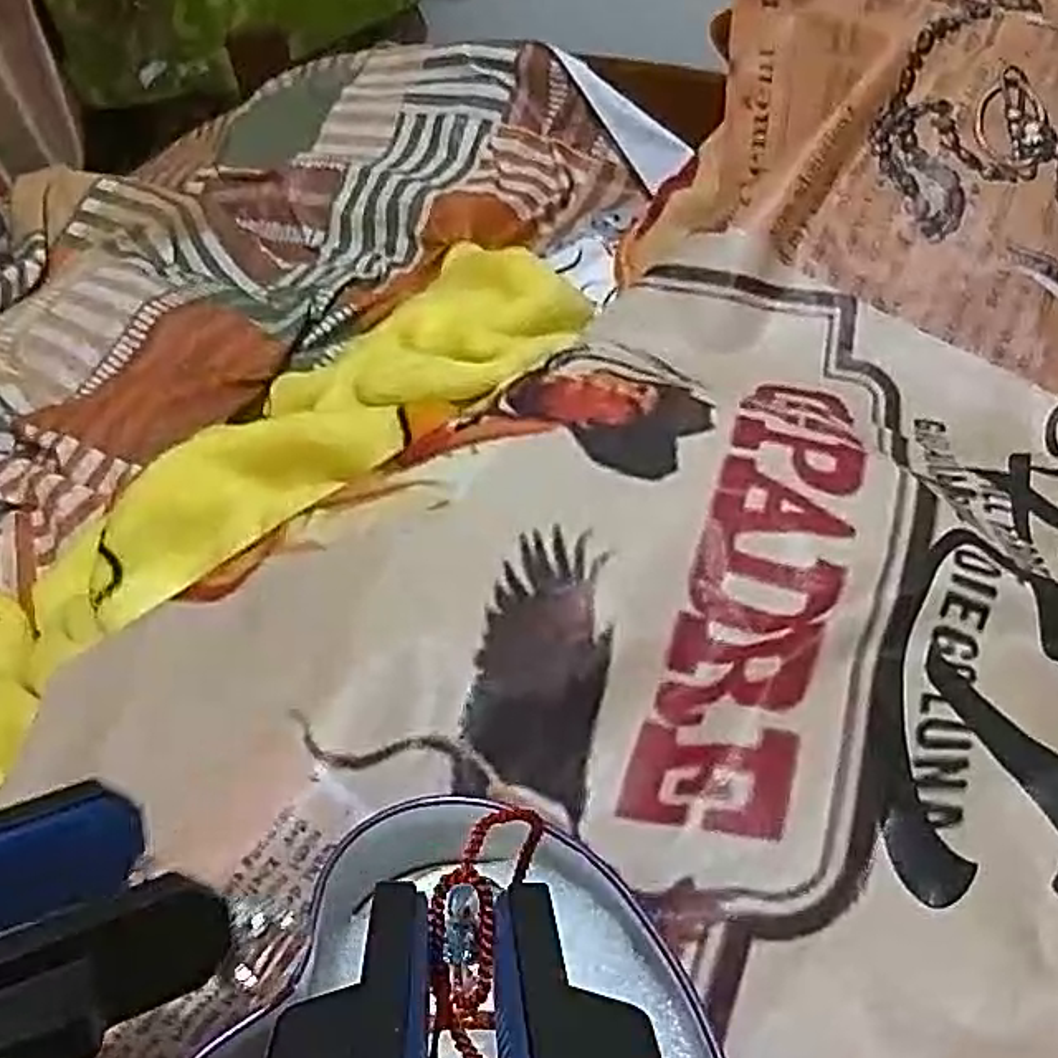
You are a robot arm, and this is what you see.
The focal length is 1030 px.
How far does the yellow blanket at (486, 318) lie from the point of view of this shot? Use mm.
Approximately 453 mm.
